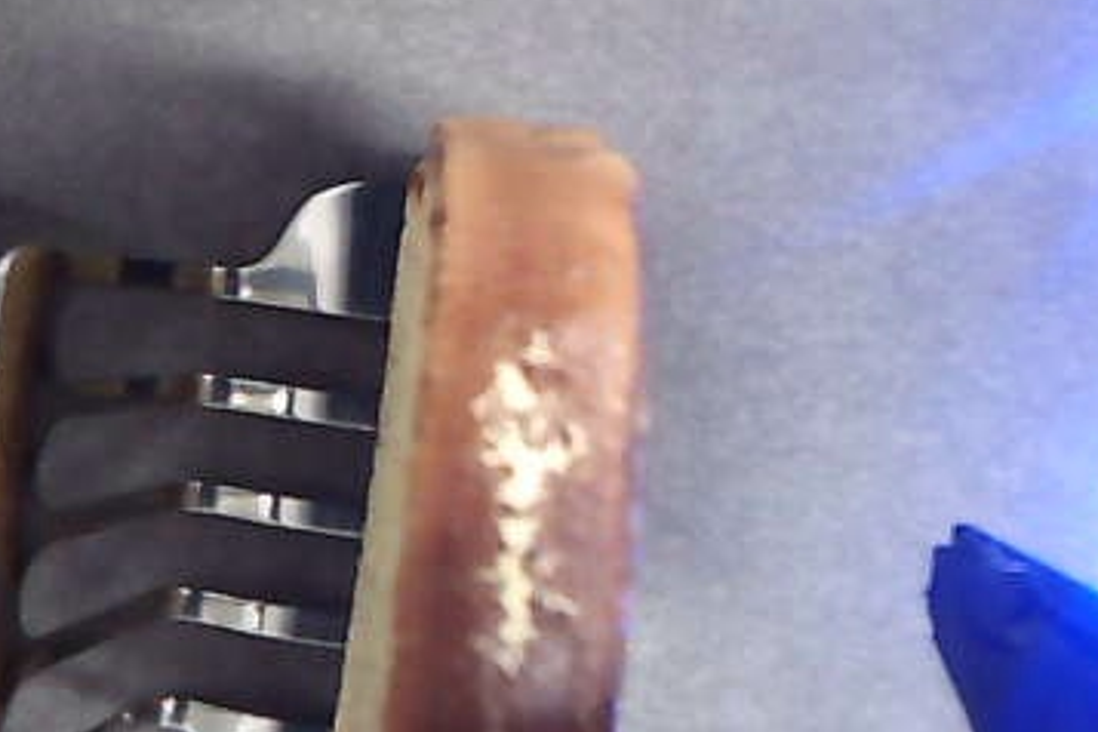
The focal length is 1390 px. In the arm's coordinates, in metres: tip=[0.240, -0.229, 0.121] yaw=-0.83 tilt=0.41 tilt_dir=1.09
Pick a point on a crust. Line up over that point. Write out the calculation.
Crust: at (512, 539)
Spot straight below the gripper: (568, 468)
Gap right in the picture ≈ 0.009 m, ignoring height (the point only appears left of the landing spot because of the viewpoint)
Gap up in the picture ≈ 0.010 m, ignoring height (the point only appears below the landing spot because of the viewpoint)
Picture right, in the arm's axes = (cos(yaw), sin(yaw)) = (cos(-0.83), sin(-0.83)) = (0.675, -0.738)
Picture up, in the arm's axes = (-sin(yaw), cos(yaw)) = (0.738, 0.675)
Move = gap right × picture right + gap up × picture up = 0.009 × (0.675, -0.738) + 0.010 × (0.738, 0.675) = (0.013, 0.000) m
Goal = tip + move = (0.240, -0.229) + (0.013, 0.000) = (0.253, -0.229) m
Distance to move = √(0.013² + 0.000²) = 0.013 m
Already lined up (within 0.02 m)? 0.013 < 0.02, so yes
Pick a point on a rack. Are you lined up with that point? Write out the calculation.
Rack: at (170, 515)
Spot straight below the gripper: (568, 468)
Gap right in the picture ≈ -0.070 m
Gap up in the picture ≈ -0.008 m
Picture right, in the arm's axes = (cos(yaw), sin(yaw)) = (cos(-0.83), sin(-0.83)) = (0.675, -0.738)
Picture up, in the arm's axes = (-sin(yaw), cos(yaw)) = (0.738, 0.675)
Move = gap right × picture right + gap up × picture up = -0.070 × (0.675, -0.738) + (-0.008) × (0.738, 0.675) = (-0.053, 0.046) m
Goal = tip + move = (0.240, -0.229) + (-0.053, 0.046) = (0.187, -0.183) m
Distance to move = √((-0.053)² + 0.046²) = 0.070 m
Lined up (within 0.02 m)? 0.070 ≥ 0.02, so no
